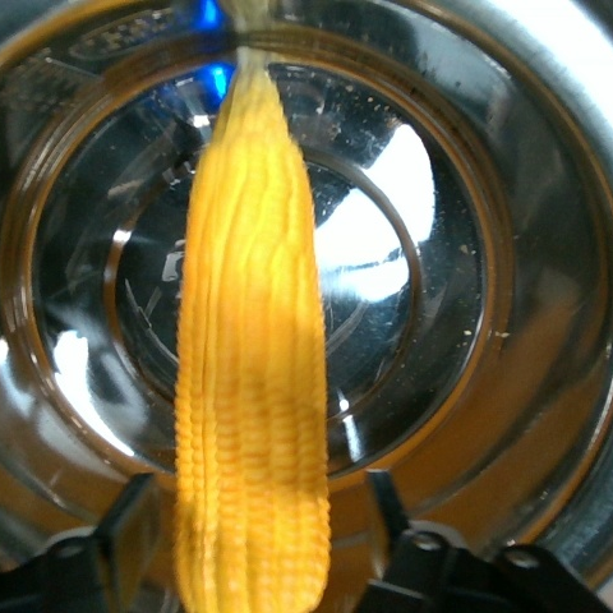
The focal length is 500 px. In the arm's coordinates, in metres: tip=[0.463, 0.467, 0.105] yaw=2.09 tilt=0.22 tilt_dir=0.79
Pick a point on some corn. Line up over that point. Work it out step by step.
Corn: at (250, 552)
Going straight down, the gripper lands at: (262, 486)
Error right in the image ≈ -0.005 m
Error up in the image ≈ -0.018 m
Image right, in the arm's axes = (cos(yaw), sin(yaw)) = (cos(2.09), sin(2.09)) = (-0.496, 0.868)
Image up, in the arm's axes = (-sin(yaw), cos(yaw)) = (-0.868, -0.496)
Move = error right × image right + error up × image up = -0.005 × (-0.496, 0.868) + (-0.018) × (-0.868, -0.496) = (0.018, 0.005) m
New position = tip + move = (0.463, 0.467) + (0.018, 0.005) = (0.481, 0.472) m
Length of the move = √(0.018² + 0.005²) = 0.019 m
Lined up already (within 0.02 m)? 0.019 < 0.02, so yes
